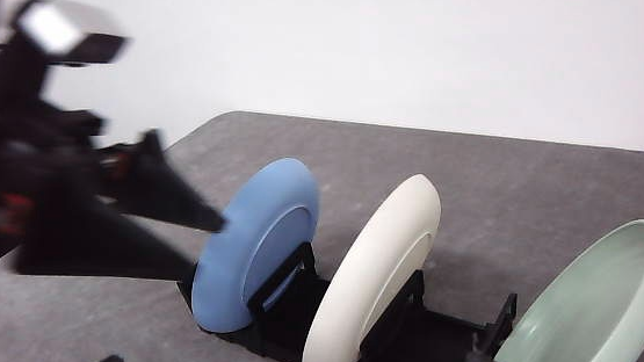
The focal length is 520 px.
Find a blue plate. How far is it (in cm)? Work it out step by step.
Pixel: (270, 215)
Endpoints: (197, 321), (307, 170)
Size in the image = √((307 − 197)² + (321 − 170)²) = 187 px
Real size ≈ 18.4 cm
Distance = focal length × real size ÷ size in the image = 520 × 18.4 ÷ 187 = 51.2 cm
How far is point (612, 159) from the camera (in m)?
0.67
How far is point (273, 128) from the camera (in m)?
1.02
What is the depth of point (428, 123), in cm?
85.0
